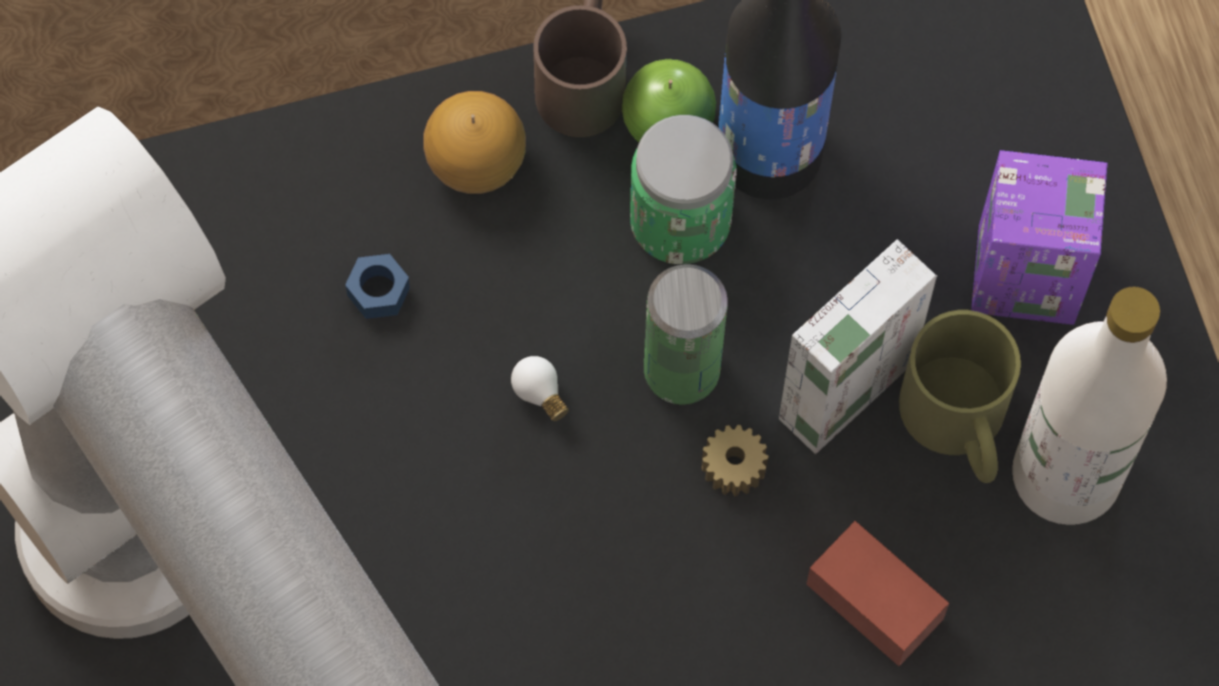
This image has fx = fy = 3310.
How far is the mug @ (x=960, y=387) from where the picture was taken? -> 2.31 m
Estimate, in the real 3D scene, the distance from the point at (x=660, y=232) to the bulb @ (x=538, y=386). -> 0.14 m
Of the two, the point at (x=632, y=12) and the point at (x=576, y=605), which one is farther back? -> the point at (x=632, y=12)
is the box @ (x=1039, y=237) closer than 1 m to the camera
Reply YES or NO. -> NO
